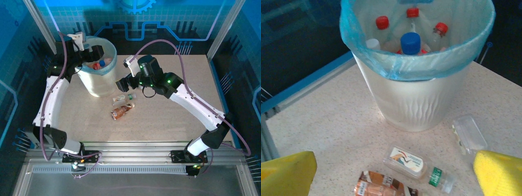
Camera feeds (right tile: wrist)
Operator: you're the gripper. is the green-capped bottle located at <411, 165> less than 200 millimetres from your fingertips? (yes/no)
Robot: No.
Operator: How much lateral travel brings the tool tip in line with the brown-labelled bottle located at <379, 188> (millimeters)?
Robot: left by 29
Operator: The brown-labelled bottle located at <379, 188>: still ahead of the fingertips after they advance 300 millimetres in the direction they face? (yes/no)
Robot: No.
